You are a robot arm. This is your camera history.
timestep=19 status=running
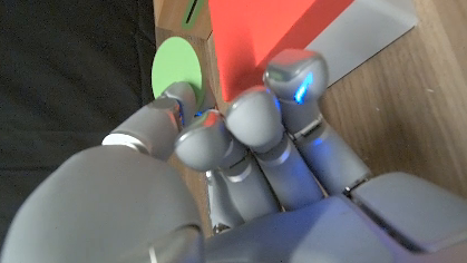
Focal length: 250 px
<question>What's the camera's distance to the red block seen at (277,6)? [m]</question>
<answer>It's roughly 0.154 meters from the lens.</answer>
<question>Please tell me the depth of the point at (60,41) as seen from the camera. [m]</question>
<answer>0.677 meters from the camera.</answer>
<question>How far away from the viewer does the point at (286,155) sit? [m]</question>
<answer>The point at (286,155) sits about 0.087 meters away.</answer>
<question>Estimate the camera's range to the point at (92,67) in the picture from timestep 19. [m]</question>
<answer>0.693 meters or so.</answer>
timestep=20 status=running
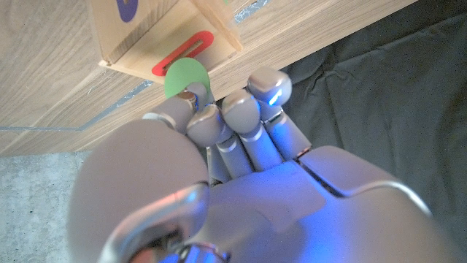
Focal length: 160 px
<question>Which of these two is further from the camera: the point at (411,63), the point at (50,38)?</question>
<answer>It's the point at (411,63).</answer>
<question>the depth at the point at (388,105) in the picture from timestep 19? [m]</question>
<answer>The point at (388,105) in the picture from timestep 19 sits about 0.168 meters away.</answer>
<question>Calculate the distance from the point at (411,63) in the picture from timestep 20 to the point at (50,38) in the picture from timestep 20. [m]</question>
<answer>About 0.675 meters, straight-line.</answer>
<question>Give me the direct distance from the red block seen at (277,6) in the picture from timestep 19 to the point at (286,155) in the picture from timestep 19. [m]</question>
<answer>Somewhere around 0.102 meters.</answer>
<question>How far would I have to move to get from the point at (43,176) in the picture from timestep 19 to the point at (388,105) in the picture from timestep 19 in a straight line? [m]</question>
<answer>About 0.681 meters apart.</answer>
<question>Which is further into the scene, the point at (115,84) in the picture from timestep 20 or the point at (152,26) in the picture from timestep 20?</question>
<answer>Looks like the point at (115,84) in the picture from timestep 20.</answer>
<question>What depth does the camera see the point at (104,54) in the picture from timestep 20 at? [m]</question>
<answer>Somewhere near 0.118 meters.</answer>
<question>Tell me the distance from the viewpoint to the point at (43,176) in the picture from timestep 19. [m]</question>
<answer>It's about 0.563 meters away.</answer>
